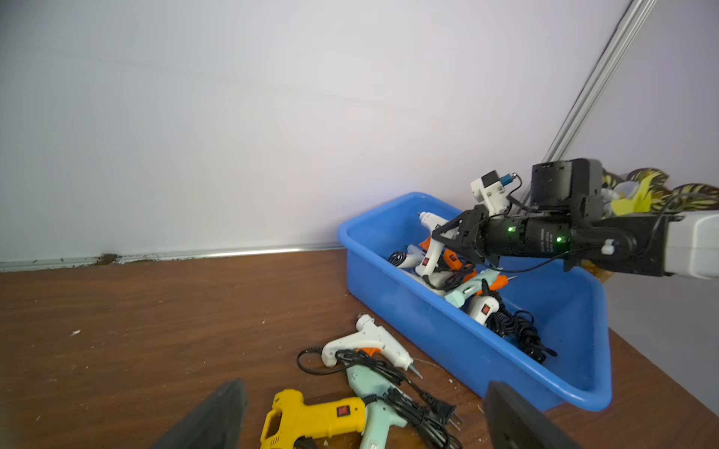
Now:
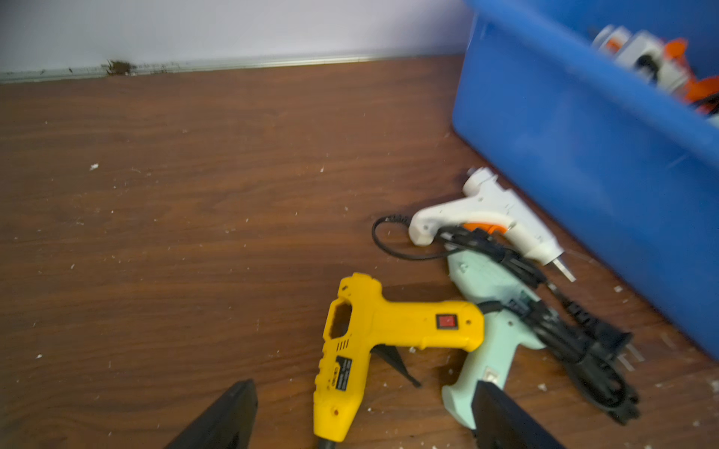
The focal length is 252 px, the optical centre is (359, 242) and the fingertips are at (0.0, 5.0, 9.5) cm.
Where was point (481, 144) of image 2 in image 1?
[364, 300]
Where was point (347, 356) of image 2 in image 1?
[278, 447]
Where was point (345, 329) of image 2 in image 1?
[277, 430]
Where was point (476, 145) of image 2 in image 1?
[362, 300]
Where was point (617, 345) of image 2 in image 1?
[448, 414]
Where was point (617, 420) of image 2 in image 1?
out of view
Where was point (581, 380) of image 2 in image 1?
[429, 440]
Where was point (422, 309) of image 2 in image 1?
[328, 406]
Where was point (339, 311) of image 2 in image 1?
[273, 421]
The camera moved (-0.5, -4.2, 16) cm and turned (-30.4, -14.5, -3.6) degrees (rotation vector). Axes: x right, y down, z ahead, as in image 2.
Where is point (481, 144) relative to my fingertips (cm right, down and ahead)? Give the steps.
Same point in image 1: (364, 300)
Lens distortion: small
Without the rotation = (364, 300) rotated by (30.4, 14.5, 3.6) degrees = (432, 164)
Parallax in x = 432 - 481 = -49 px
Pixels from centre = 432 - 359 = 73 px
Depth = (focal length * move right - pixels from centre * move ahead) / parallax = (252 * (-0.5) - 73 * 16) / (-49) = (-126 - 1168) / (-49) = -1294 / (-49) = 26.4 cm
Right of the camera ~ 12.8 cm
Down from the camera ~ -9.6 cm
Offset = (right, down, depth) - fingertips = (12.8, -9.6, 26.4) - (0.0, 5.0, 9.5) = (12.8, -14.6, 16.9) cm
Between the fingers? no
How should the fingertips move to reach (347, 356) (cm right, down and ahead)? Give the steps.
Same point in image 1: (278, 447)
Lens distortion: small, but non-square pixels can throw off triangulation
Depth ~ 17.4 cm
Right of the camera ~ -0.8 cm
Down from the camera ~ 7.3 cm
Offset = (right, down, depth) - fingertips = (-0.8, 7.3, 17.4) - (0.0, 5.0, 9.5) = (-0.8, 2.3, 7.9) cm
Between the fingers? no
